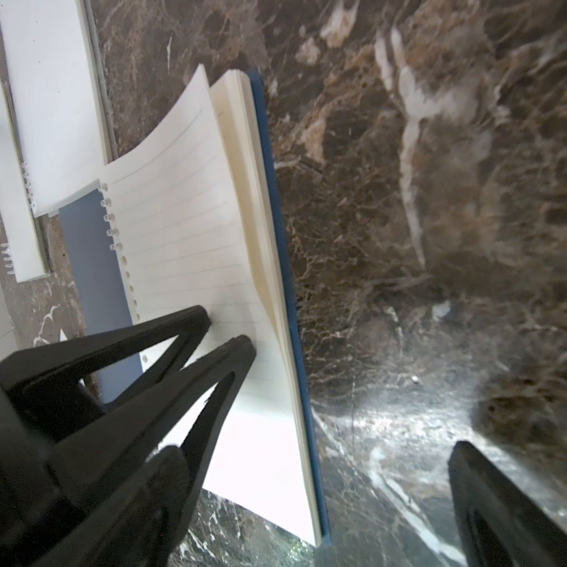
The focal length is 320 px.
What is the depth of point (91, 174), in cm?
24.6
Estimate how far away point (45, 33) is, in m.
0.256
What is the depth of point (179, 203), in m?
0.180
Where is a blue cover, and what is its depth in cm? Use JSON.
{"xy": [253, 73], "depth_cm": 13.6}
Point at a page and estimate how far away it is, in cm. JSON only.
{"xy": [171, 201], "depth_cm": 18.6}
